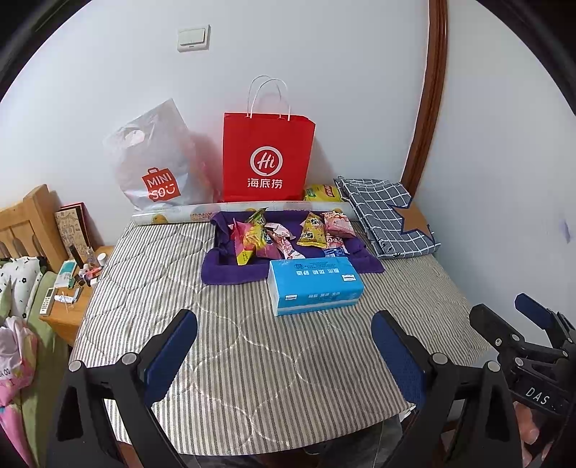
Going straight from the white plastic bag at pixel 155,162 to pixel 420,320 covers 69 cm.
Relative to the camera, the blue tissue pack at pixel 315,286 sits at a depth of 35 cm.
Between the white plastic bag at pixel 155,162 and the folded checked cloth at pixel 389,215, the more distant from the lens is the folded checked cloth.
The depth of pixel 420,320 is 38 cm.
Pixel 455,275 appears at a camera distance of 58 cm.
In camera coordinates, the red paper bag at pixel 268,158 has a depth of 54 cm.
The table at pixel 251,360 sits 30 cm from the camera.
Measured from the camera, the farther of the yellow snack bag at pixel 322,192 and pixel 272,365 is the yellow snack bag at pixel 322,192.
